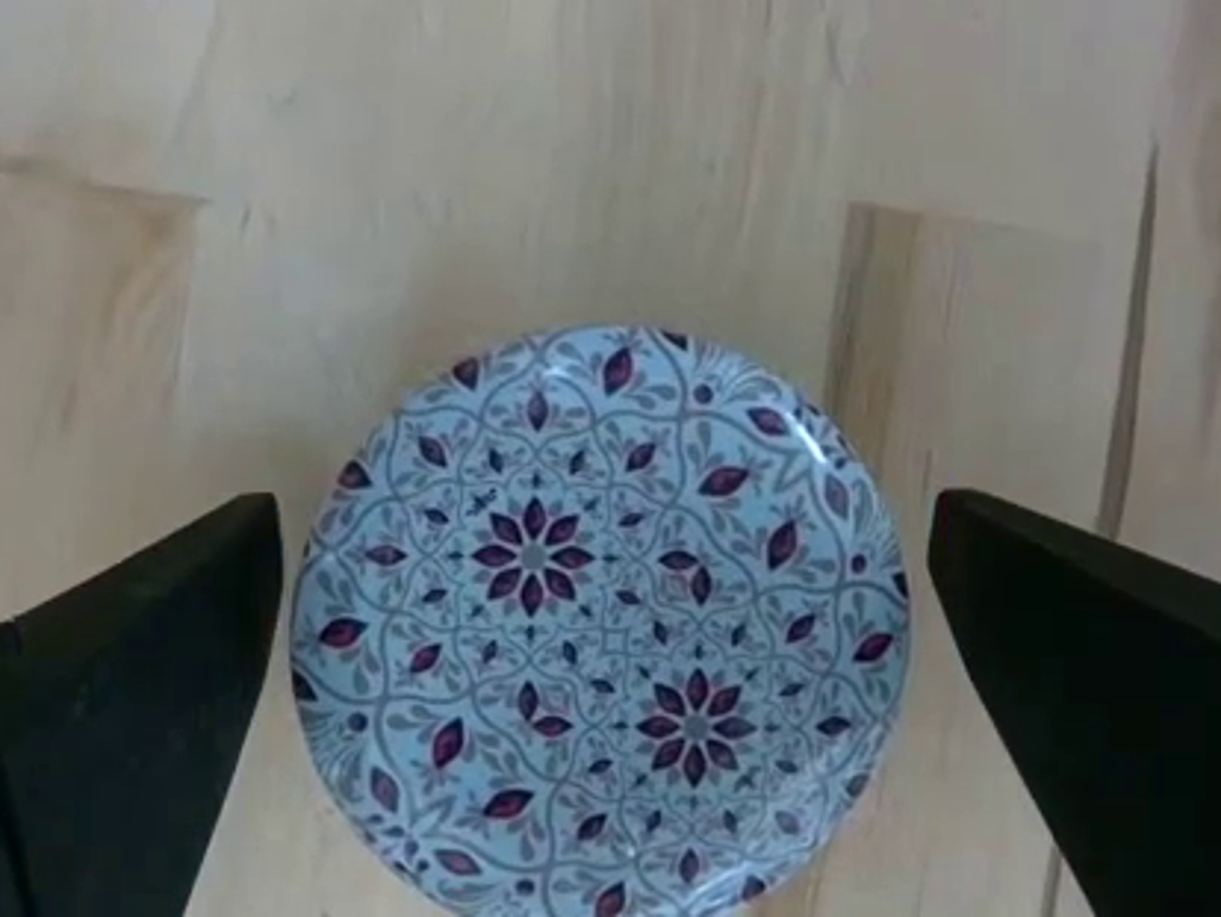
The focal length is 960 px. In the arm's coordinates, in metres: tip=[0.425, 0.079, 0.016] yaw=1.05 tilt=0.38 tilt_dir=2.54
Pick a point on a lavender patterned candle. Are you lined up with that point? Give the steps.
Lavender patterned candle: pixel (606, 605)
Spot straight below the gripper: (632, 544)
Gap right in the picture: about -0.004 m
Gap up in the picture: about -0.002 m
Picture right, in the arm's axes = (cos(yaw), sin(yaw)) = (cos(1.05), sin(1.05)) = (0.498, 0.867)
Picture up, in the arm's axes = (-sin(yaw), cos(yaw)) = (-0.867, 0.498)
Move = gap right * picture right + gap up * picture up = -0.004 * (0.498, 0.867) + (-0.002) * (-0.867, 0.498) = (0.000, -0.004) m
Goal = tip + move = (0.425, 0.079) + (0.000, -0.004) = (0.425, 0.075) m
Distance to move = sqrt(0.000^2 + (-0.004)^2) = 0.004 m
Lined up (within 0.02 m)? 0.004 < 0.02, so yes
